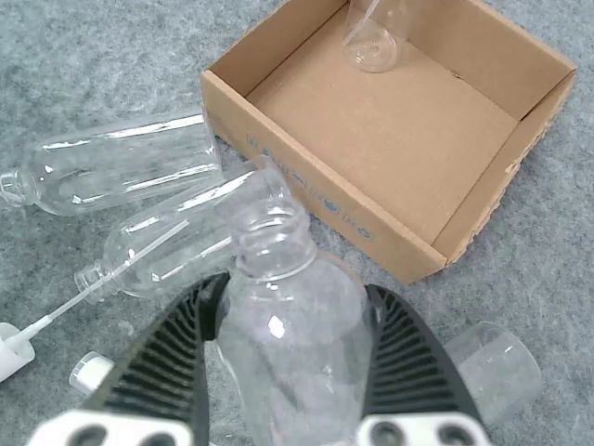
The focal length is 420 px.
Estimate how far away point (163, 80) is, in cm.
27.7
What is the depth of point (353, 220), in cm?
22.1
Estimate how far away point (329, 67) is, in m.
0.299
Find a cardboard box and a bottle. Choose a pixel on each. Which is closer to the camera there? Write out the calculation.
Cardboard box: at (405, 155), depth ≈ 27.7 cm
Bottle: at (295, 343), depth ≈ 11.6 cm
Depths: 11.6 < 27.7
Closer: bottle
